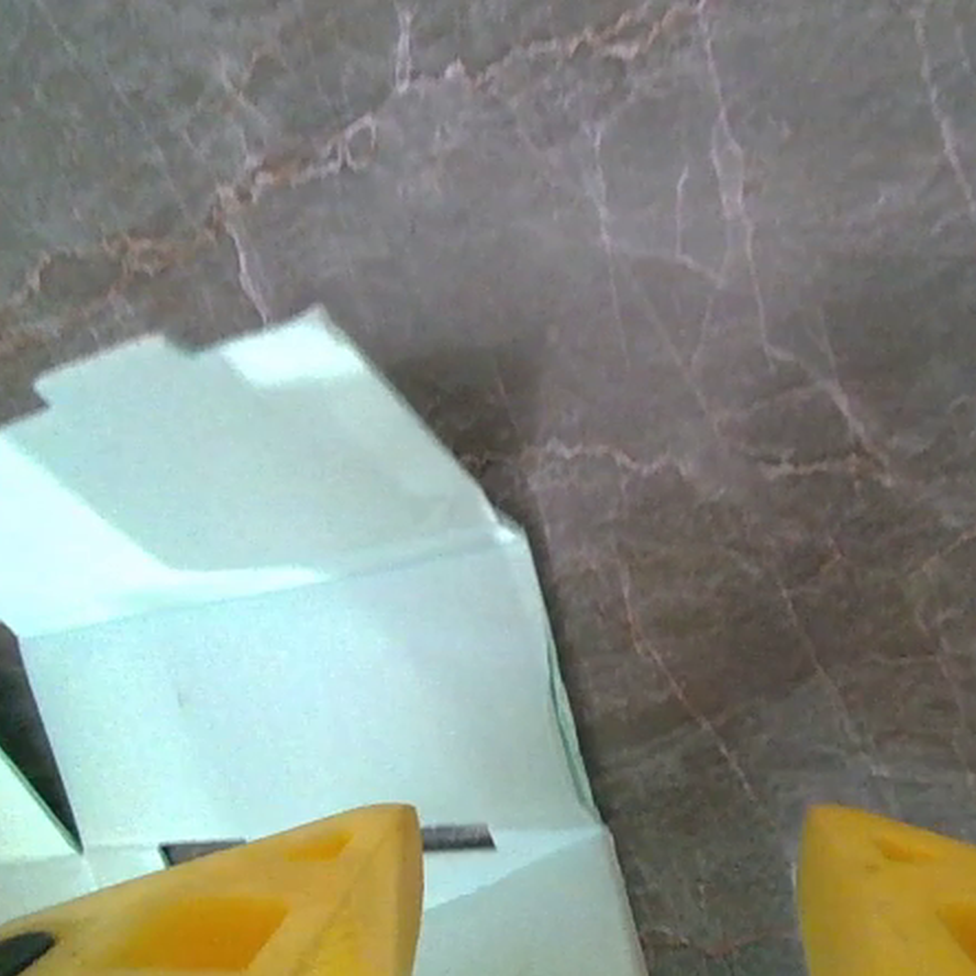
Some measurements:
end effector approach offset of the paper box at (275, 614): 4 cm.
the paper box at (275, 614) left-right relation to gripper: Left.
